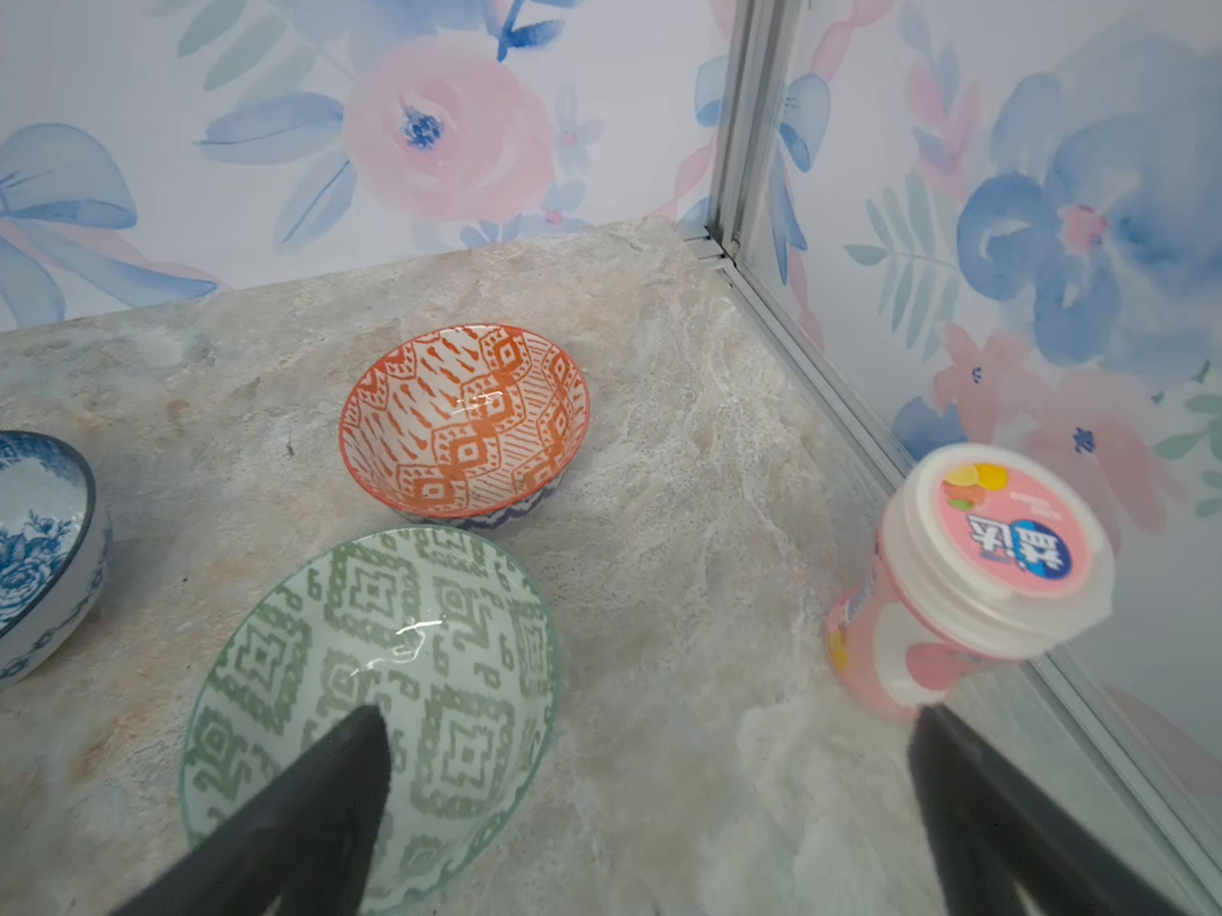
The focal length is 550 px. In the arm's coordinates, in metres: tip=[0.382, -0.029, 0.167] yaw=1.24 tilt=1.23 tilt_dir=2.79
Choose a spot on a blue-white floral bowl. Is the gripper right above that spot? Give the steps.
Blue-white floral bowl: at (3, 515)
Going straight down, the gripper lands at: (619, 872)
Offset right in the image ≈ -0.289 m
Offset up in the image ≈ 0.122 m
Image right, in the arm's axes = (cos(yaw), sin(yaw)) = (cos(1.24), sin(1.24)) = (0.325, 0.946)
Image up, in the arm's axes = (-sin(yaw), cos(yaw)) = (-0.946, 0.325)
Move = offset right × image right + offset up × image up = -0.289 × (0.325, 0.946) + 0.122 × (-0.946, 0.325) = (-0.209, -0.234) m
Goal = tip + move = (0.382, -0.029) + (-0.209, -0.234) = (0.173, -0.263) m
Distance to move = √((-0.209)² + (-0.234)²) = 0.314 m
Lined up (within 0.02 m)? 0.314 ≥ 0.02, so no
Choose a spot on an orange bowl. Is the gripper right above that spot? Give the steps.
Orange bowl: at (465, 419)
Going straight down, the gripper lands at: (619, 872)
Offset right in the image ≈ -0.095 m
Offset up in the image ≈ 0.194 m
Image right, in the arm's axes = (cos(yaw), sin(yaw)) = (cos(1.24), sin(1.24)) = (0.325, 0.946)
Image up, in the arm's axes = (-sin(yaw), cos(yaw)) = (-0.946, 0.325)
Move = offset right × image right + offset up × image up = -0.095 × (0.325, 0.946) + 0.194 × (-0.946, 0.325) = (-0.214, -0.027) m
Goal = tip + move = (0.382, -0.029) + (-0.214, -0.027) = (0.168, -0.056) m
Distance to move = √((-0.214)² + (-0.027)²) = 0.216 m
Lined up (within 0.02 m)? 0.216 ≥ 0.02, so no
